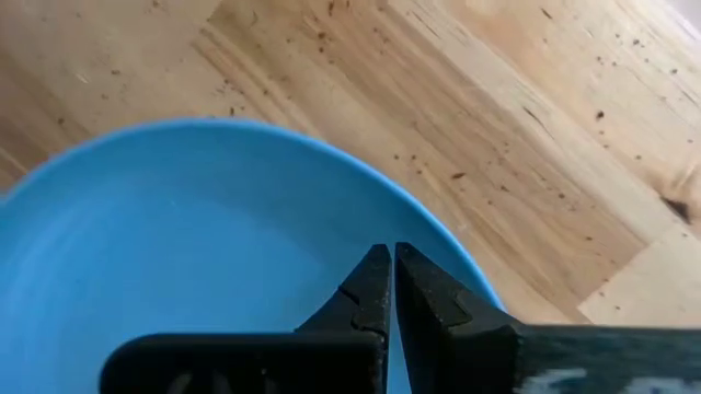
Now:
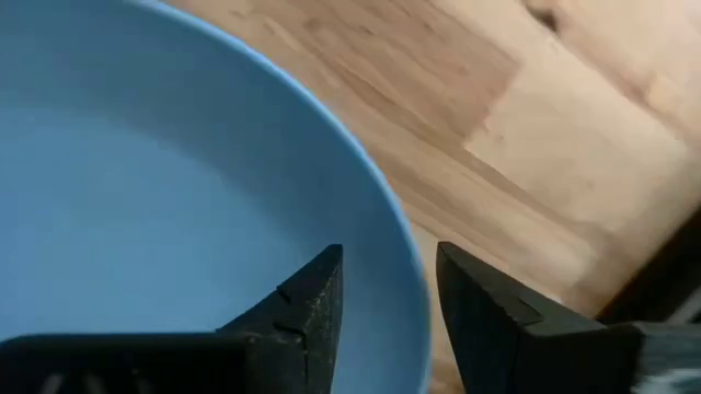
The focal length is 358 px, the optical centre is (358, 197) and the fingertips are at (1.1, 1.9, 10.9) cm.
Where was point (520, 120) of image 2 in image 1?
[638, 294]
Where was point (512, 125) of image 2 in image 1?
[629, 297]
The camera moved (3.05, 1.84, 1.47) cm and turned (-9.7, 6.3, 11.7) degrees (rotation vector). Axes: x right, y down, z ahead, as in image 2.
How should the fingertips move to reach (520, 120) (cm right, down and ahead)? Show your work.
In image 1: (638, 294)
Lens distortion: small
With the camera's turn undone = (638, 294) rotated by (9.7, -6.3, -11.7) degrees = (582, 178)
Disparity in x = 582 - 520 = 62 px
Pixels from centre = 582 - 358 = 224 px
Depth = (focal length · move right - pixels from centre · move ahead) / disparity = (358 · 3.05 - 224 · 1.47) / 62 = (1091.9 - 329.28) / 62 = 762.62 / 62 = 12.3 cm
Right of the camera = (x - centre x) · depth / focal length = (520 - 358) · 12.3 / 358 = 5.6 cm
Down from the camera = (y - centre y) · depth / focal length = (120 - 197) · 12.3 / 358 = -2.6 cm
Offset = (right, down, depth) - fingertips = (5.6, -2.6, 12.3) - (1.1, 1.9, 10.9) = (4.5, -4.5, 1.4) cm
Between the fingers? no
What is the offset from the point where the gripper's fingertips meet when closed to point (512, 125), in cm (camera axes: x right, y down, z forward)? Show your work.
In image 1: (629, 297)
Lens distortion: small
With the camera's turn undone = (629, 297) rotated by (9.7, -6.3, -11.7) degrees = (575, 182)
Disparity in x = 575 - 512 = 63 px
Pixels from centre = 575 - 358 = 217 px
Depth = (focal length · move right - pixels from centre · move ahead) / disparity = (358 · 3.05 - 217 · 1.47) / 63 = (1091.9 - 318.99) / 63 = 772.91 / 63 = 12.3 cm
Right of the camera = (x - centre x) · depth / focal length = (512 - 358) · 12.3 / 358 = 5.3 cm
Down from the camera = (y - centre y) · depth / focal length = (125 - 197) · 12.3 / 358 = -2.5 cm
Offset = (right, down, depth) - fingertips = (5.3, -2.5, 12.3) - (1.1, 1.9, 10.9) = (4.2, -4.4, 1.4) cm
Between the fingers? no
